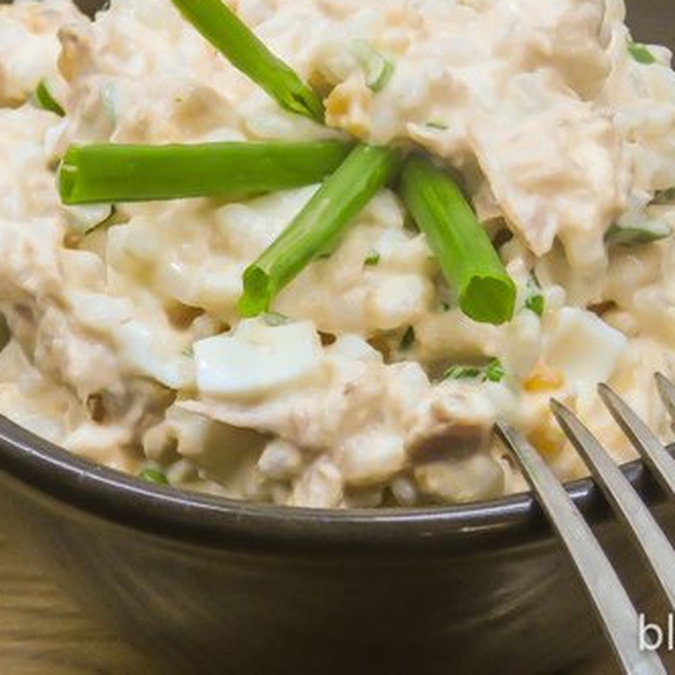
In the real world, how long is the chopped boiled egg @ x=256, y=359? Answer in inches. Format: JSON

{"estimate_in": 0.6}

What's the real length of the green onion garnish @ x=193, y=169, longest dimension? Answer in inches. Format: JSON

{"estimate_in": 1.4}

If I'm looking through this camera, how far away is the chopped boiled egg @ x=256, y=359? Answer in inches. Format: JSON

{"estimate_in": 12.8}

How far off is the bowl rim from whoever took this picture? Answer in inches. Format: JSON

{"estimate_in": 11.9}

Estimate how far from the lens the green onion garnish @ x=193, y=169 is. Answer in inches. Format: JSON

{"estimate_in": 13.3}

